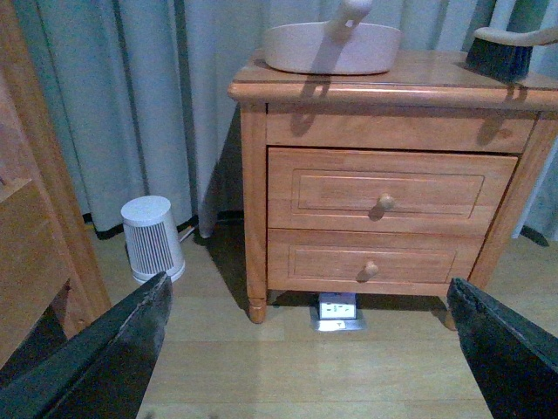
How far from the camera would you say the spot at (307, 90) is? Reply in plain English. 46.4 cm.
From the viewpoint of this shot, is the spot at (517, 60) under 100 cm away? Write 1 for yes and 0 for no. 1
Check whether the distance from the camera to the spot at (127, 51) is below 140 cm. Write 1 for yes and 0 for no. 1
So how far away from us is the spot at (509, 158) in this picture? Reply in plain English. That's 52.0 cm.
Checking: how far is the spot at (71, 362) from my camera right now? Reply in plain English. The depth is 6.7 cm.
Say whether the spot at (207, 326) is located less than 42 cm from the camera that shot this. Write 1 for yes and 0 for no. 0
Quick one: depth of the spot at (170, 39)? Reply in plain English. Its depth is about 75.7 cm.
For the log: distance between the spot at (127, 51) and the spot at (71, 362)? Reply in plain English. About 82.2 cm, straight-line.
